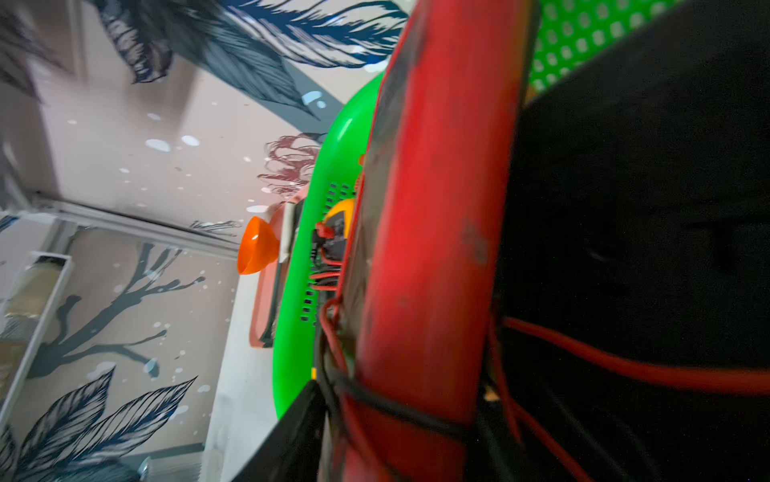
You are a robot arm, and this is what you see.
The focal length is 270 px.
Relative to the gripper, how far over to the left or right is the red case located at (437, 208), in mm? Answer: Roughly 12 millimeters to the right for the red case located at (437, 208).
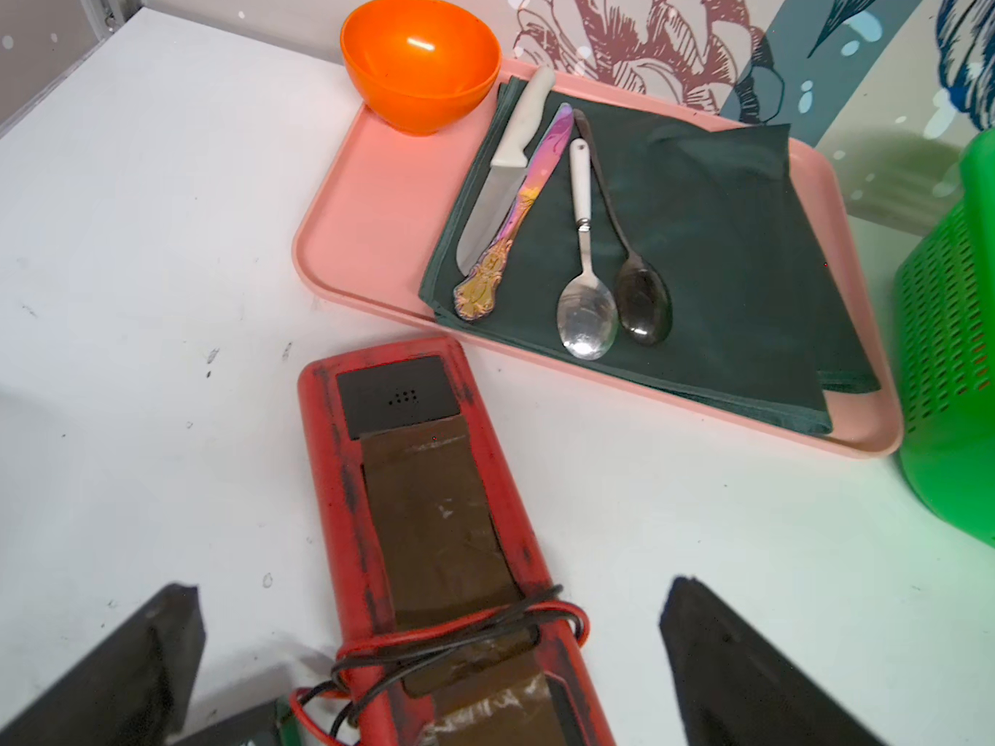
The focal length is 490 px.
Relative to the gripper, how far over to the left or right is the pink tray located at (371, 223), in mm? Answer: Roughly 42 millimeters to the left for the pink tray located at (371, 223).
